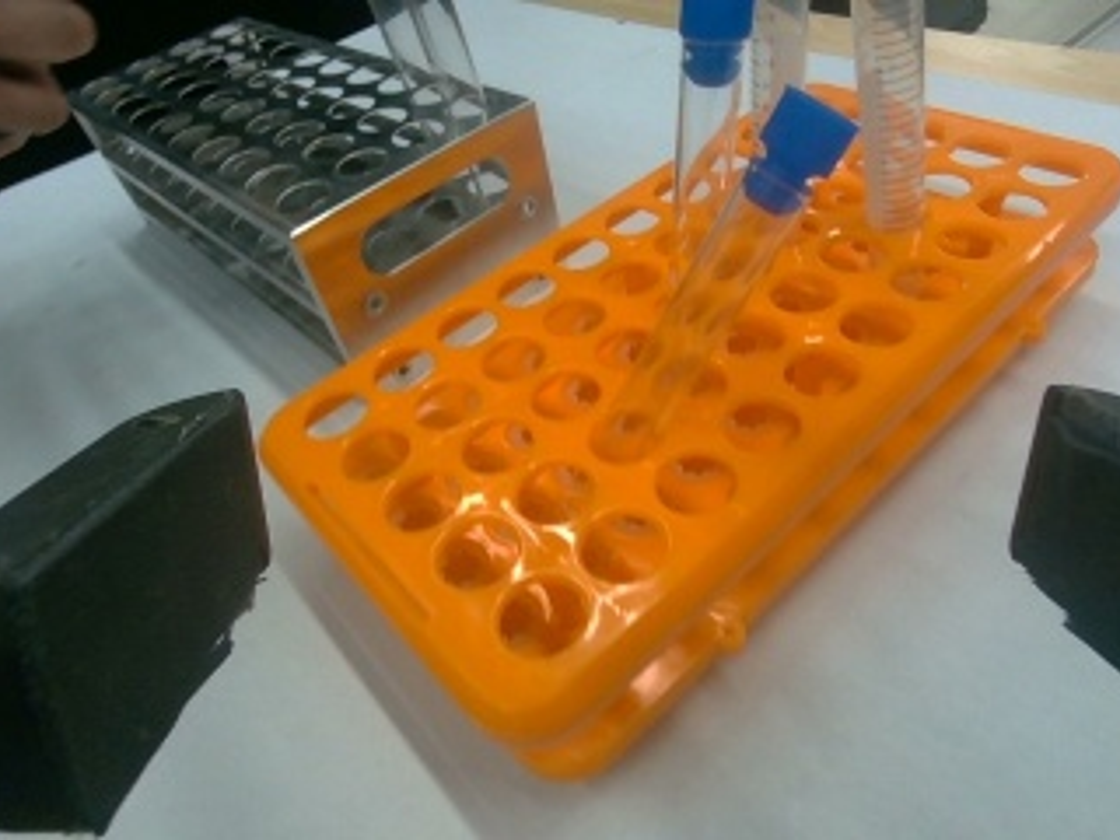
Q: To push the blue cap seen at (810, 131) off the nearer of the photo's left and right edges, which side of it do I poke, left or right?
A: Left.
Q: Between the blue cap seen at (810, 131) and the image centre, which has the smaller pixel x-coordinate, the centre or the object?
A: The centre.
